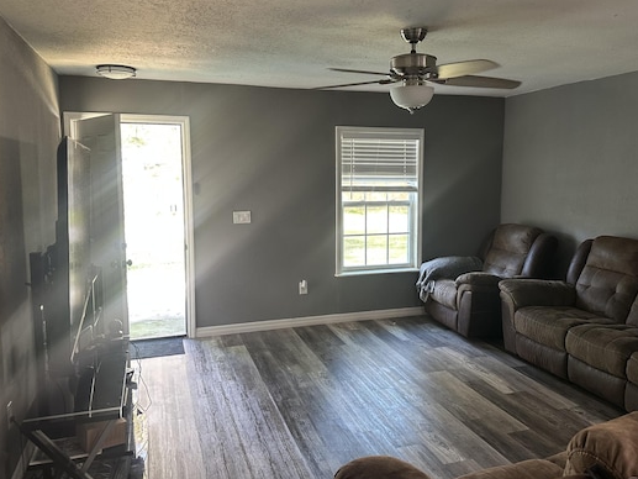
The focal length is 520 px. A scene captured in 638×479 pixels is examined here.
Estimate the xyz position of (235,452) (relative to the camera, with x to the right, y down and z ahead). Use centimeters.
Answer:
(-49, 125, 316)

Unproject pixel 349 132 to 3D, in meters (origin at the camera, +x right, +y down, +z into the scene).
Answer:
(0.33, -1.14, 5.53)

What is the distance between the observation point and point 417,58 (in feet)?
9.40

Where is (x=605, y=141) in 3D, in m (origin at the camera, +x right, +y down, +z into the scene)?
(2.62, -0.90, 4.64)

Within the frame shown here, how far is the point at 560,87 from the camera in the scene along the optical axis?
511cm

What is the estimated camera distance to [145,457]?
10.3 ft

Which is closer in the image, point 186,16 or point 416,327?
point 186,16

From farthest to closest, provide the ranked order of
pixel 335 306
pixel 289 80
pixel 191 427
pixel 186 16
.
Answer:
pixel 335 306 > pixel 289 80 > pixel 191 427 > pixel 186 16

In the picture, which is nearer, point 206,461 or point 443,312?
point 206,461

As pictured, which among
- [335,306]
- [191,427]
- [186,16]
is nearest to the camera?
[186,16]

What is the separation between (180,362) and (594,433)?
12.9ft

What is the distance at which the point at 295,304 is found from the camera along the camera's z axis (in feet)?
18.3

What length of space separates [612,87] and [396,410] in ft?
11.2

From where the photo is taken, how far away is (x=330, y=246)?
5.64 m

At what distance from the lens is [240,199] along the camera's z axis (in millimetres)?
5279

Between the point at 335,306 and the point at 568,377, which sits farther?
the point at 335,306

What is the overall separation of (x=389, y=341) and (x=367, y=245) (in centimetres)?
118

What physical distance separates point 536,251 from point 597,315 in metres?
0.99

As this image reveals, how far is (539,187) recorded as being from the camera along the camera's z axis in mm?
5497

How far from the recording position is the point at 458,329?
515cm

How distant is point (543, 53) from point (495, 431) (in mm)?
2606

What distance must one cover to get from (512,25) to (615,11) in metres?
0.52

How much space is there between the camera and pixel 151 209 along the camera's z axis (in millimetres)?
7551
